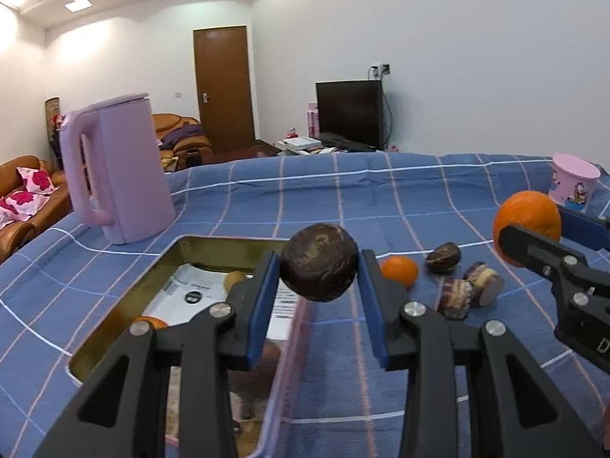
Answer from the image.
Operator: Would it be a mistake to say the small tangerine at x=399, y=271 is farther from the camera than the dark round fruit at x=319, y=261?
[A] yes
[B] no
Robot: B
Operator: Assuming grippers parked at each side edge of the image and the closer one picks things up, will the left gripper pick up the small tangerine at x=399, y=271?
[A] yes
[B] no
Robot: B
